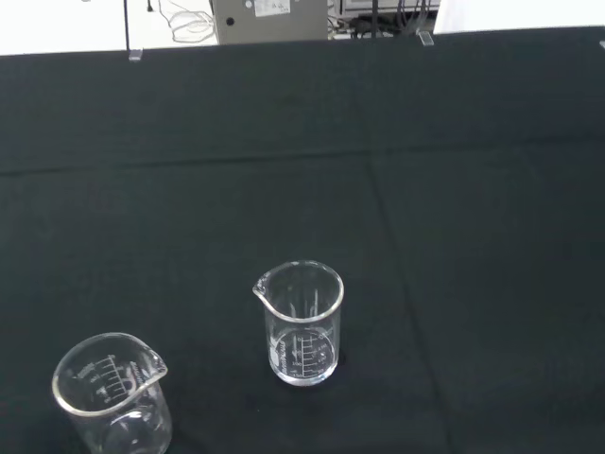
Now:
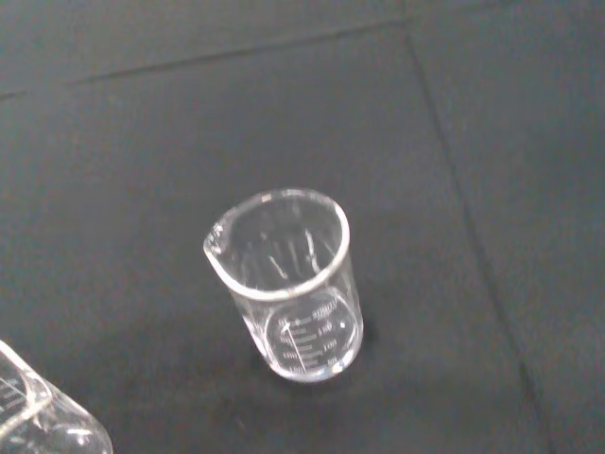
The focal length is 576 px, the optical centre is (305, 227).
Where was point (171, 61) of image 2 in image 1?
[199, 158]
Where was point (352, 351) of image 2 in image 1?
[330, 368]
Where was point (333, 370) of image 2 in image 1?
[318, 378]
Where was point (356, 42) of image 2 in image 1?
[335, 164]
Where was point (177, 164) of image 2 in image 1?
[206, 235]
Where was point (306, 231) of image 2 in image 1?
[315, 288]
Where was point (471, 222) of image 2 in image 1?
[408, 295]
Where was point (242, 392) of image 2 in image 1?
[259, 389]
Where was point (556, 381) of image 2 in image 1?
[453, 393]
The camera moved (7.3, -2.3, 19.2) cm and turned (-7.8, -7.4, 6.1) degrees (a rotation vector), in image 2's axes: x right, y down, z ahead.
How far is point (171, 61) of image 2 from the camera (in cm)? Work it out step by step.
In image 1: (199, 158)
Lens distortion: small
With the camera's turn undone = (199, 158) rotated by (7.8, 7.4, -6.1) degrees = (262, 86)
Shift in x = 262 - 171 = 91 px
Pixels from centre = 262 - 305 = -43 px
Depth = (focal length * move right - pixels from centre * move ahead) / shift = (576 * 7.3 - (-43) * 19.2) / 91 = (4204.8 - (-825.6)) / 91 = 5030.4 / 91 = 55.3 cm
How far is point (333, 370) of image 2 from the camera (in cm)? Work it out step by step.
In image 1: (318, 378)
Lens distortion: small
With the camera's turn undone = (318, 378) rotated by (7.8, 7.4, -6.1) degrees = (403, 292)
Shift in y = 292 - 370 = -78 px
Pixels from centre = 292 - 227 = 65 px
Depth = (focal length * move down - pixels from centre * move ahead) / shift = (576 * (-2.3) - 65 * 19.2) / (-78) = (-1324.8 - 1248) / (-78) = -2572.8 / (-78) = 33.0 cm
